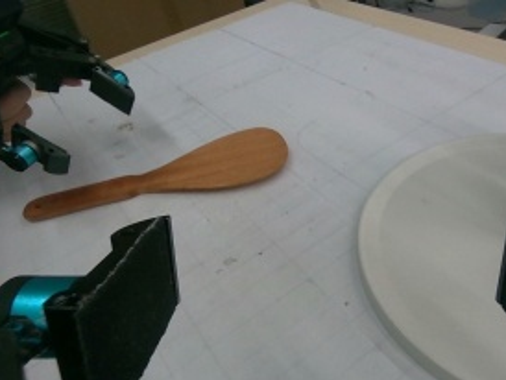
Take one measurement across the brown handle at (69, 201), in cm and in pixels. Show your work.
Actual size ≈ 9.5 cm
Endpoints: (24, 213), (136, 184)
Apparent size = √((136 - 24)² + (213 - 184)²) = 116 px
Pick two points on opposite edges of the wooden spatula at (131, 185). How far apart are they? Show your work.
Actual size ≈ 22.0 cm
Endpoints: (25, 212), (285, 147)
Apparent size = √((285 - 25)² + (212 - 147)²) = 268 px
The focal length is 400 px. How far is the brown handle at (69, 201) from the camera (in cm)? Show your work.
Distance = focal length · actual size / apparent size = 400 · 9.5 / 116 = 32.8 cm
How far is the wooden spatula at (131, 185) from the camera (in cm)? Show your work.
Distance = focal length · actual size / apparent size = 400 · 22.0 / 268 = 32.8 cm
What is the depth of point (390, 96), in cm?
38.8
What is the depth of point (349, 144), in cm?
34.0
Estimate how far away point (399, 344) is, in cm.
20.8
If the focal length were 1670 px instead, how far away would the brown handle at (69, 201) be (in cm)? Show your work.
Distance = focal length · actual size / apparent size = 1670 · 9.5 / 116 = 136.8 cm
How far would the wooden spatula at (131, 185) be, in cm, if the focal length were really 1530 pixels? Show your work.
Distance = focal length · actual size / apparent size = 1530 · 22.0 / 268 = 125.6 cm
